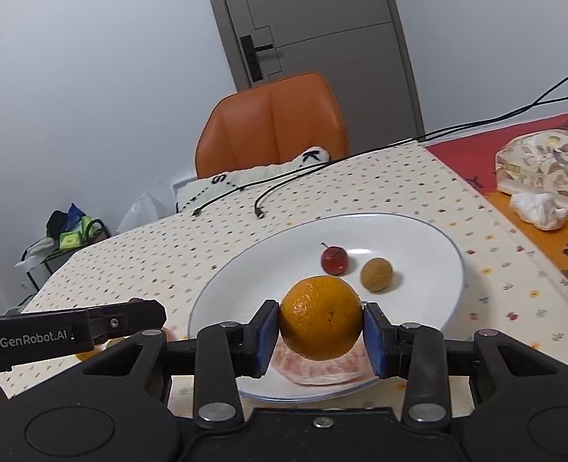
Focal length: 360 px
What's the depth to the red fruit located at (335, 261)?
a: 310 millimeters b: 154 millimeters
a: 310 millimeters
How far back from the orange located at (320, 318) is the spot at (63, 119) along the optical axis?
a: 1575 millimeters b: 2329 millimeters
a: 1575 millimeters
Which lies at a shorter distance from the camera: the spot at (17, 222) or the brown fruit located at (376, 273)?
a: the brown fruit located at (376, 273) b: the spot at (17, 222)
a: the brown fruit located at (376, 273)
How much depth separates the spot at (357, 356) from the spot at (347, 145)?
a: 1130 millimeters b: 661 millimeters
b: 661 millimeters
